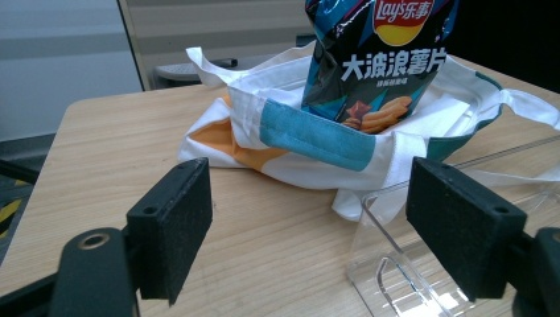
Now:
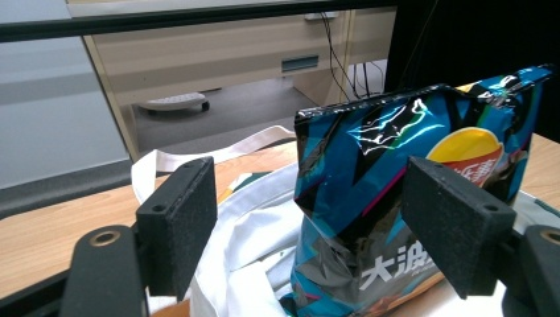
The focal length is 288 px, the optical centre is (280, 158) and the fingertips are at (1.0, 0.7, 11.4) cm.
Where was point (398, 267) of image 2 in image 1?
[366, 69]
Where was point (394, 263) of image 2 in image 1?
[364, 64]
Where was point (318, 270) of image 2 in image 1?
[317, 84]
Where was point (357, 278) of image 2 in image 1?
[339, 63]
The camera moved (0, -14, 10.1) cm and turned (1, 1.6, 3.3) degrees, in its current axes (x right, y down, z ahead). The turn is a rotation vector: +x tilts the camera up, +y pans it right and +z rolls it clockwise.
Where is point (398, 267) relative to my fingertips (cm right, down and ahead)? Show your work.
In image 1: (366, 69)
Lens distortion: small
Corrected for the turn = (366, 69) rotated by (-1, -1.6, -3.3) degrees = (352, 71)
Parallax in y = 71 − 267 = -196 px
Pixels from centre = 71 − 158 = -87 px
Depth = (focal length × move down − pixels from centre × move ahead) / parallax = (288 × (-14) − (-87) × 10.1) / (-196) = (-4032 − (-878.7)) / (-196) = -3153.3 / (-196) = 16.1 cm
Right of the camera = (x − centre x) × depth / focal length = (398 − 280) × 16.1 / 288 = 6.6 cm
Down from the camera = (y − centre y) × depth / focal length = (267 − 158) × 16.1 / 288 = 6.1 cm
From the fingertips = (right, down, depth) − fingertips = (6.6, 6.1, 16.1) − (1.0, 0.7, 11.4) = (5.6, 5.4, 4.7) cm
Would closing now pinch that exact spot? no
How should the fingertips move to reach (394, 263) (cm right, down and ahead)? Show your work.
In image 1: (364, 64)
Lens distortion: small
Corrected for the turn = (364, 64) rotated by (-1, -1.6, -3.3) degrees = (350, 66)
Parallax in y = 66 − 263 = -197 px
Pixels from centre = 66 − 158 = -92 px
Depth = (focal length × move down − pixels from centre × move ahead) / parallax = (288 × (-14) − (-92) × 10.1) / (-197) = (-4032 − (-929.2)) / (-197) = -3102.8 / (-197) = 15.8 cm
Right of the camera = (x − centre x) × depth / focal length = (394 − 280) × 15.8 / 288 = 6.3 cm
Down from the camera = (y − centre y) × depth / focal length = (263 − 158) × 15.8 / 288 = 5.8 cm
From the fingertips = (right, down, depth) − fingertips = (6.3, 5.8, 15.8) − (1.0, 0.7, 11.4) = (5.3, 5.1, 4.4) cm
Would closing now pinch that exact spot? no
